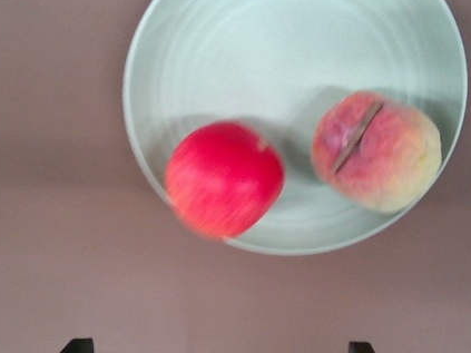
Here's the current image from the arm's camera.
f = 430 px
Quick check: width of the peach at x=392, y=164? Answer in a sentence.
Measured across, the peach at x=392, y=164 comes to 8 centimeters.

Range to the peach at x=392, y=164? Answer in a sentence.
The camera is separated from the peach at x=392, y=164 by 25 centimeters.

